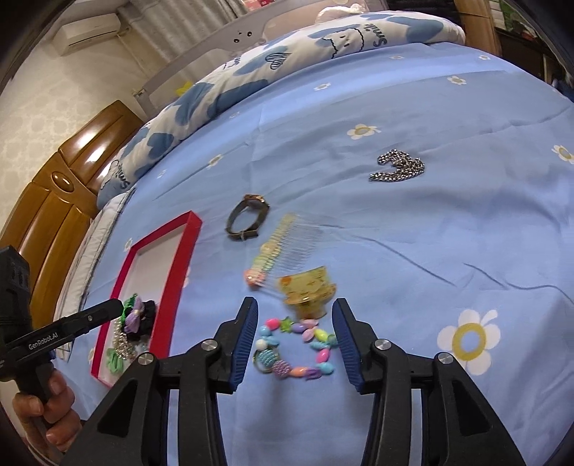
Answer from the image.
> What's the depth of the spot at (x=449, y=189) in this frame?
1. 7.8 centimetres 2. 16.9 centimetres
2
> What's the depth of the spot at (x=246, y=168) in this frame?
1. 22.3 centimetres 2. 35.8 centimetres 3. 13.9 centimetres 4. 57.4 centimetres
2
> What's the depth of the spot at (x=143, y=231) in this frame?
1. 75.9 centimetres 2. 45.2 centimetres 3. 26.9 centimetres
2
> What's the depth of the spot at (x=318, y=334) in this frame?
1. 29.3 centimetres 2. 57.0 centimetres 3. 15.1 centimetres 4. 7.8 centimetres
3
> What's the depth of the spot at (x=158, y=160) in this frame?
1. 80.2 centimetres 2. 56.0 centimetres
1
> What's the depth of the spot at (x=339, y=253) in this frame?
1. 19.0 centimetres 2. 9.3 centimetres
1
